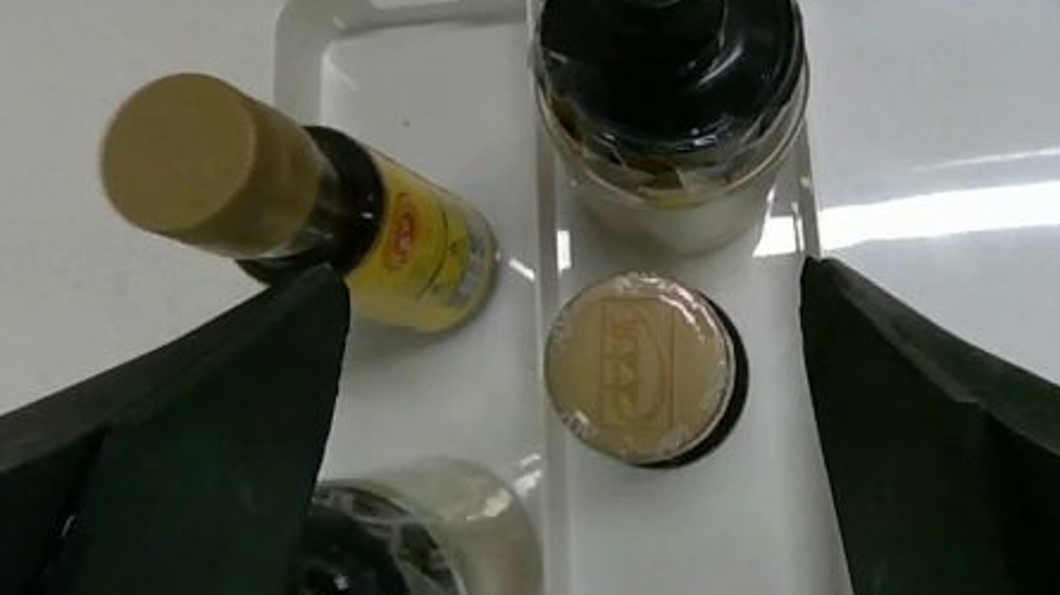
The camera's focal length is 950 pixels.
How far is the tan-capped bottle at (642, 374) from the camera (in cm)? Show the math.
Physical size ≈ 2.7 cm
Opposite edges: (603, 454), (686, 288)
Size in the image = sqrt((686 - 603)^2 + (454 - 288)^2) = 186 px
Distance = focal length * physical size / size in the image = 950 * 2.7 / 186 = 13.8 cm
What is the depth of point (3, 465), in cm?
7.2
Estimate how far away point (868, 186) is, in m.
0.29
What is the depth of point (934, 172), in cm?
29.2
